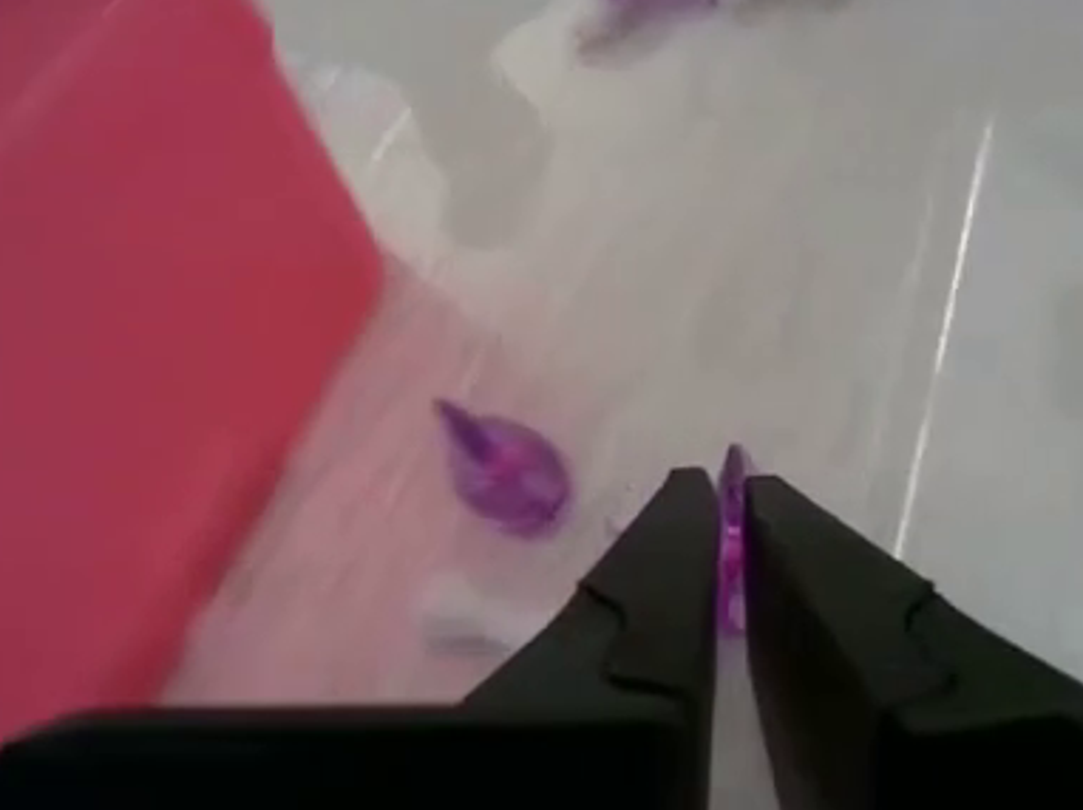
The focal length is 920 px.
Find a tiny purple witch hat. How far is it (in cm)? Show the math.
Position in the image: (508, 474)
Opposite edges: (481, 514), (512, 422)
Size in pixels = √((512 - 481)² + (514 - 422)²) = 97 px
Physical size ≈ 1.4 cm
Depth = focal length × physical size / size in pixels = 920 × 1.4 / 97 = 13.3 cm
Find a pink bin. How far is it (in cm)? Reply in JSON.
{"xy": [55, 259], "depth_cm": 11.0}
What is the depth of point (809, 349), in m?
0.132
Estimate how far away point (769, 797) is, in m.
0.101
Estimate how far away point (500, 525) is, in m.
0.131
